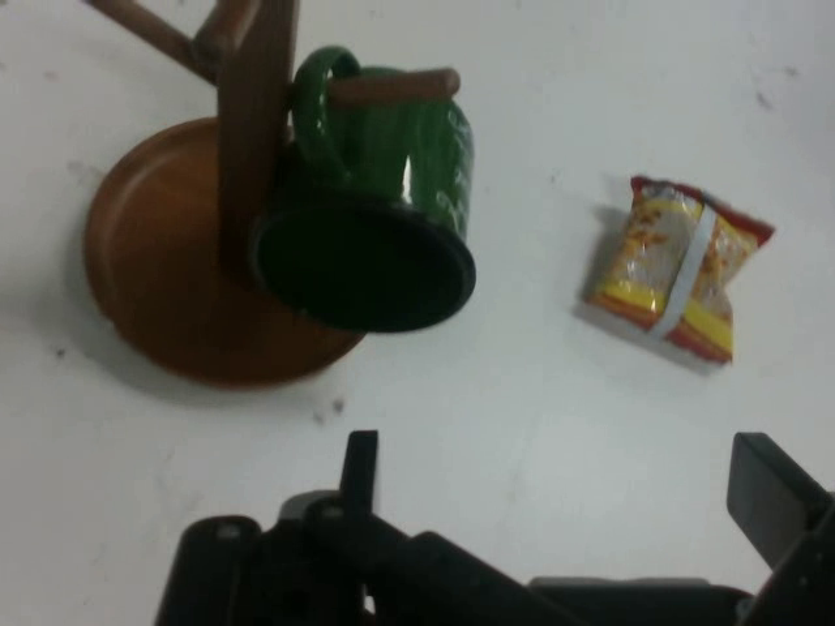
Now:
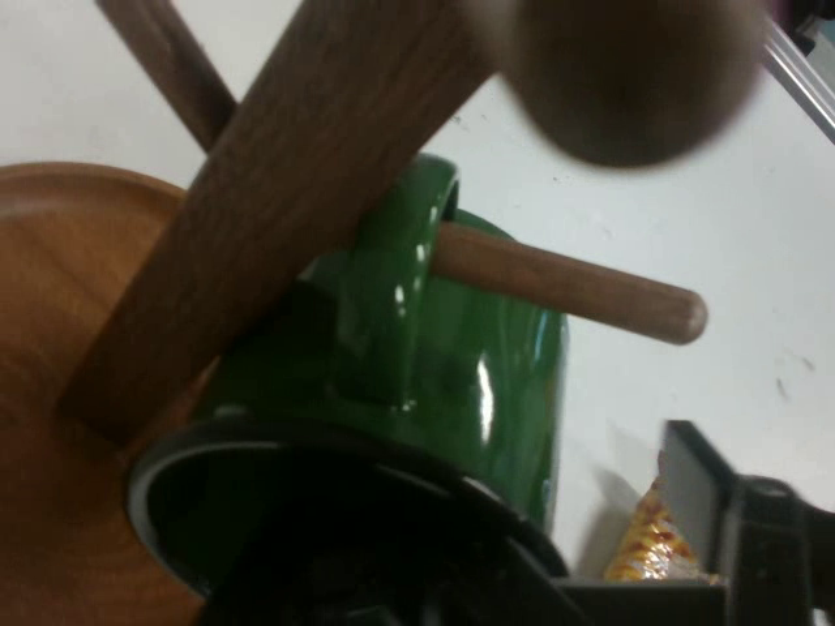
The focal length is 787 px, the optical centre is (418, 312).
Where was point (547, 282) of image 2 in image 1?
[381, 91]
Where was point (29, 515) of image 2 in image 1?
[227, 318]
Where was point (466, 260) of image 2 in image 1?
[345, 95]
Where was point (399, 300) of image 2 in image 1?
[319, 125]
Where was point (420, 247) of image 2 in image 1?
[320, 97]
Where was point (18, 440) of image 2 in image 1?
[208, 282]
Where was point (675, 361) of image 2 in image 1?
[653, 111]
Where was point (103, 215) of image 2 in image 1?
[208, 149]
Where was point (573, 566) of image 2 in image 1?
[587, 275]
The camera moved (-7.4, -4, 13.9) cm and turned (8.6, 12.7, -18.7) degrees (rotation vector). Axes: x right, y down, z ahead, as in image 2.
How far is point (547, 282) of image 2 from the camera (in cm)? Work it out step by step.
In image 1: (381, 91)
Lens distortion: small
Without the rotation = (381, 91) rotated by (-8.6, -12.7, 18.7) degrees = (263, 180)
Shift in x = 263 - 547 = -284 px
Pixels from centre = 263 - 418 = -155 px
Depth = (focal length * move right - pixels from centre * move ahead) / shift = (787 * (-7.4) - (-155) * 13.9) / (-284) = (-5823.8 - (-2154.5)) / (-284) = -3669.3 / (-284) = 12.9 cm
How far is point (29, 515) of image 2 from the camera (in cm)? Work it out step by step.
In image 1: (227, 318)
Lens distortion: small
Without the rotation = (227, 318) rotated by (-8.6, -12.7, 18.7) degrees = (18, 343)
Shift in y = 343 - 515 = -172 px
Pixels from centre = 343 - 312 = 31 px
Depth = (focal length * move down - pixels from centre * move ahead) / shift = (787 * (-4) - 31 * 13.9) / (-172) = (-3148 - 430.9) / (-172) = -3578.9 / (-172) = 20.8 cm
